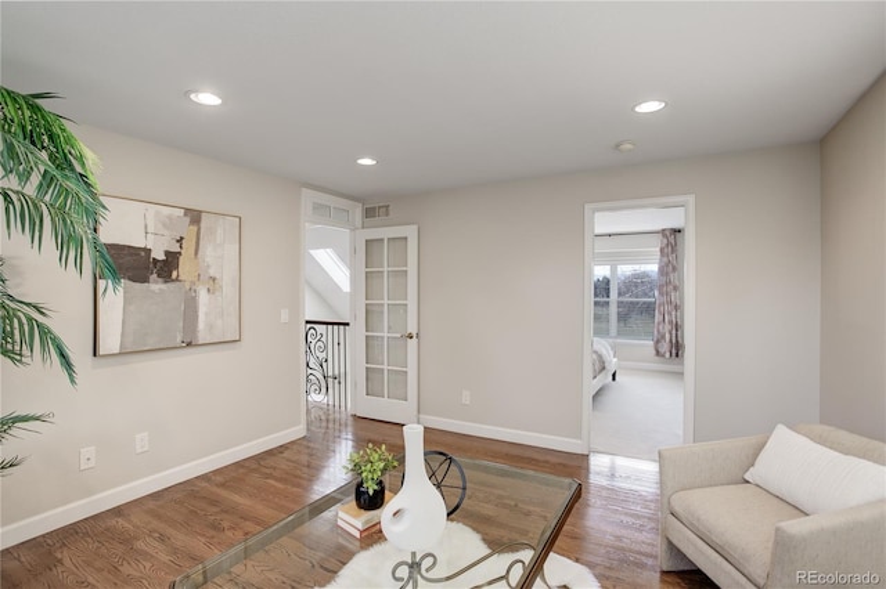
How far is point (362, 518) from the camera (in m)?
1.799
